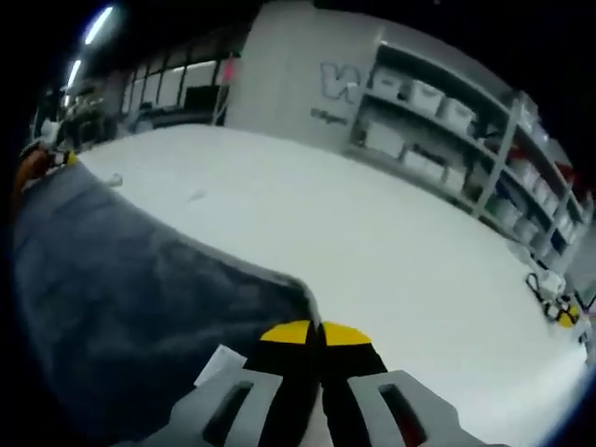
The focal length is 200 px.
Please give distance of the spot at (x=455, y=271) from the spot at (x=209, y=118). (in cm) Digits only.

284.0

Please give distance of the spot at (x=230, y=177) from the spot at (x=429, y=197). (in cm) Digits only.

60.5

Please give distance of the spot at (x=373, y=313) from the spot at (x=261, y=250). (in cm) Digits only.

10.9

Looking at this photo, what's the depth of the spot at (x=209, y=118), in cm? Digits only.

204.8

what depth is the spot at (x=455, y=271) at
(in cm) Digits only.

22.5

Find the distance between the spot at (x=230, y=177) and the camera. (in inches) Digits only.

11.4

